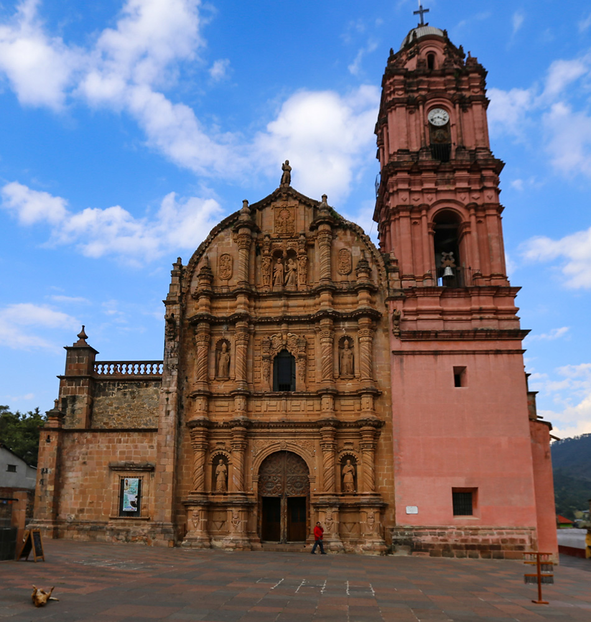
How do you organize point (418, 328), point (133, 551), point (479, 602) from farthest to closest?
point (418, 328), point (133, 551), point (479, 602)

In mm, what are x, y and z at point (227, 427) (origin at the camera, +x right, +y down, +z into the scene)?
(-2783, 4766, 24031)

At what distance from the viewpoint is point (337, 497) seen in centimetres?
2250

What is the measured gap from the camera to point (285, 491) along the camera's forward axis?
23.2 metres

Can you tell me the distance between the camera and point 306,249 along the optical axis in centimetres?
2631

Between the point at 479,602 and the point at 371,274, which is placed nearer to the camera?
the point at 479,602

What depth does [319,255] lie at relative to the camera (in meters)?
25.9

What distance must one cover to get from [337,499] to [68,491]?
36.5 feet

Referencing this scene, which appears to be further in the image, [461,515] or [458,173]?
[458,173]

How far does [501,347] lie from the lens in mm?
23531

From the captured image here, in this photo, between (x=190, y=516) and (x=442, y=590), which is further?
(x=190, y=516)

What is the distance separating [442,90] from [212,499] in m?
21.1

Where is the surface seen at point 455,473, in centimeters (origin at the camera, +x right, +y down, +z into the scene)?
(604, 613, 2217)

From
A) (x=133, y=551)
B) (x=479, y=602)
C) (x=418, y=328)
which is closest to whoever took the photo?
(x=479, y=602)

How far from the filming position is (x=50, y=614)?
977 centimetres

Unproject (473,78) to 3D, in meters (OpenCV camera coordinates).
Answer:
(8.48, -11.09, 27.98)

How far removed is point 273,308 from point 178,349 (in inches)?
175

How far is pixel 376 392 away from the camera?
23.4 m

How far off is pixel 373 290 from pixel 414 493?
27.5 feet

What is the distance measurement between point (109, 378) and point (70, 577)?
13.1 m

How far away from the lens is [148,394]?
84.5ft

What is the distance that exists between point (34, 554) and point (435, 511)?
44.9 ft

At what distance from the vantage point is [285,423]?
2369 cm
